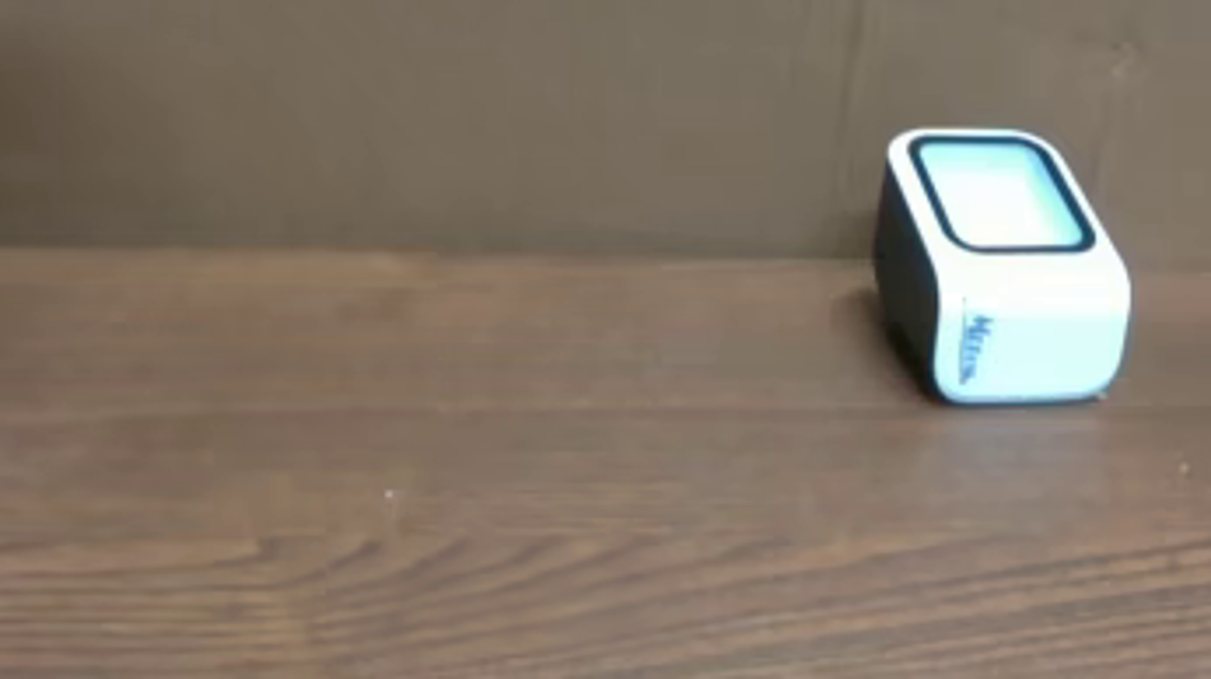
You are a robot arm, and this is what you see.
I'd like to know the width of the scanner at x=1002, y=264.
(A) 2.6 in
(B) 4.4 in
(B) 4.4 in

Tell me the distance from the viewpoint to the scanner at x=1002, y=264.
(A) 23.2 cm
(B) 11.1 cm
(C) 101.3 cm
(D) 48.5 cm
(D) 48.5 cm

